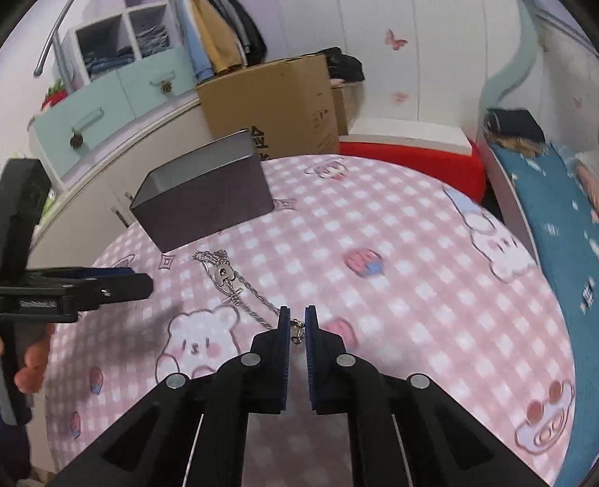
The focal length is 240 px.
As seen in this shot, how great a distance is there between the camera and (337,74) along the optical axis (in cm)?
94.7

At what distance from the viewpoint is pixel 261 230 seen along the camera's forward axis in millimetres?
234

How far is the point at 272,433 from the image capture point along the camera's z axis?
10.9cm

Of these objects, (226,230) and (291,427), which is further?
(226,230)

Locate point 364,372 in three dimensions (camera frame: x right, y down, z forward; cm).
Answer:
(2.2, 4.2, 7.0)

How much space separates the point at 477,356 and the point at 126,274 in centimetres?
23.9

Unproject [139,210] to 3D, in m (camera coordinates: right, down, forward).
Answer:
(-0.161, -0.035, 0.202)

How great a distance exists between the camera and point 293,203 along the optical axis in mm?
255

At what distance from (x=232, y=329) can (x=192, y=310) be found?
0.146 ft

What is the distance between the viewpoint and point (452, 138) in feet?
3.14

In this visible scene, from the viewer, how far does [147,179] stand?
25.4cm

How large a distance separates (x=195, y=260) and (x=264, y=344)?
16.4 cm

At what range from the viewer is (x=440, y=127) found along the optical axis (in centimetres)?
107.3

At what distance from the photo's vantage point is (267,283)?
7.40 inches

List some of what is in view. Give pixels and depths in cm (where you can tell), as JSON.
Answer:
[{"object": "pink checked tablecloth", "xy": [394, 264], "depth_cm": 17.6}, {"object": "silver chain", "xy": [224, 274]}, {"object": "grey box", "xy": [203, 209], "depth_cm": 22.5}]

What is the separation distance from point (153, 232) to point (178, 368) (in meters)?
0.15

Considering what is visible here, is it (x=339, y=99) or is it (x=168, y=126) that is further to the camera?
(x=339, y=99)

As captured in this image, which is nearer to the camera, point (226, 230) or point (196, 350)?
point (196, 350)
